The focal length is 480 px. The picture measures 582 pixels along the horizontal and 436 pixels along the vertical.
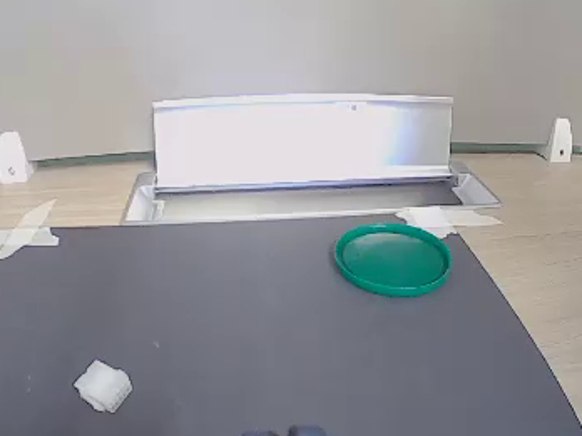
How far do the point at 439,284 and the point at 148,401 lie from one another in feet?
0.67

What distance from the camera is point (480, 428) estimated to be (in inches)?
7.78

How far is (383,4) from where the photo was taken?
42.4 cm

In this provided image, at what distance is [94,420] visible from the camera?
0.20m

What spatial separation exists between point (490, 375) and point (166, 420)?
179mm

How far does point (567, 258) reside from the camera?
13.17 inches

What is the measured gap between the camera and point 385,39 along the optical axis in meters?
0.44

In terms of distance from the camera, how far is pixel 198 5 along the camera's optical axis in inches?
16.01

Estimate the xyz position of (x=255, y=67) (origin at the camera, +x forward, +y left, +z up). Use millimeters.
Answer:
(446, 35, 146)

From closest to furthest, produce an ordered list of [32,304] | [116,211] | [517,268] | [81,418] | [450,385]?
[81,418] → [450,385] → [32,304] → [517,268] → [116,211]

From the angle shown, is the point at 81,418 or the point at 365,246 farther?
the point at 365,246

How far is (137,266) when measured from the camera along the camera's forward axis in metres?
0.33

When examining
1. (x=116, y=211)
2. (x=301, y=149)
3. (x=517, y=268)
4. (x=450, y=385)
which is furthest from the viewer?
(x=301, y=149)

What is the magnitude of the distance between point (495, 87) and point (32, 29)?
52.6 cm

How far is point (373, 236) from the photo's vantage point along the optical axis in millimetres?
366

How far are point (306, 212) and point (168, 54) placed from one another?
205mm

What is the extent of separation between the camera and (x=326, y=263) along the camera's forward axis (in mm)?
338

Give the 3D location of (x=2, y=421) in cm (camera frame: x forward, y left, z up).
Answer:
(17.5, 16.3, -12.0)

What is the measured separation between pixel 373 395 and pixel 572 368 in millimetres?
134

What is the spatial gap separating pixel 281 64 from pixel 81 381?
1.157 feet

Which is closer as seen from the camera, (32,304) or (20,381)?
(20,381)

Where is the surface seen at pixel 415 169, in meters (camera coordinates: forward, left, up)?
(0.494, -0.132, 0.051)

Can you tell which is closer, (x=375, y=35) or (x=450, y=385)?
(x=450, y=385)
